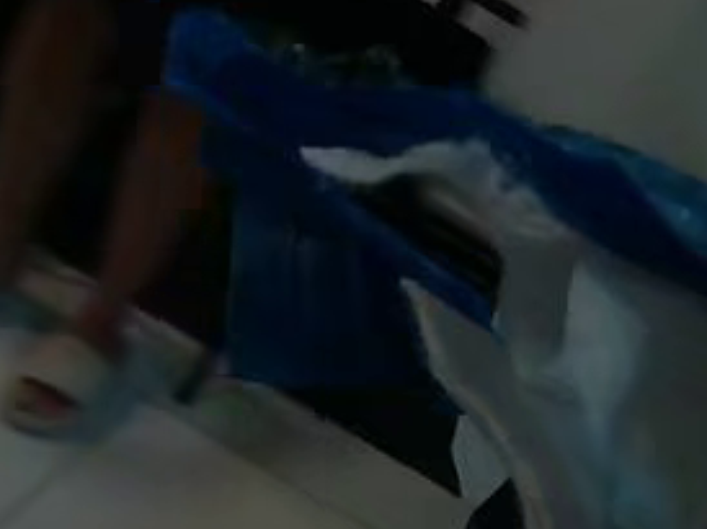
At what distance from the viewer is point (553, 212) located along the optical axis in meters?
0.07

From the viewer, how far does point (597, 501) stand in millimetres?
70

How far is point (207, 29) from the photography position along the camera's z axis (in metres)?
0.09

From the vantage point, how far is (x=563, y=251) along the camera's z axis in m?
0.07

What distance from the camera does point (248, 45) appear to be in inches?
3.73
